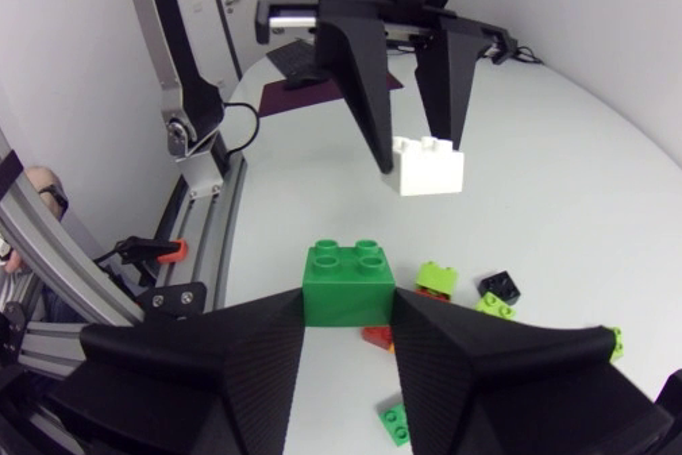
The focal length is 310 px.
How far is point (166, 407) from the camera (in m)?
0.034
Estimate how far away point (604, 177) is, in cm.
37.4
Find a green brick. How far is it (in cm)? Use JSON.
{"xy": [350, 280], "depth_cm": 10.3}
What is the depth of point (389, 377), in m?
0.239
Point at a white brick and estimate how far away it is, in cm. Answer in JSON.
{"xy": [426, 168], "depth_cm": 13.1}
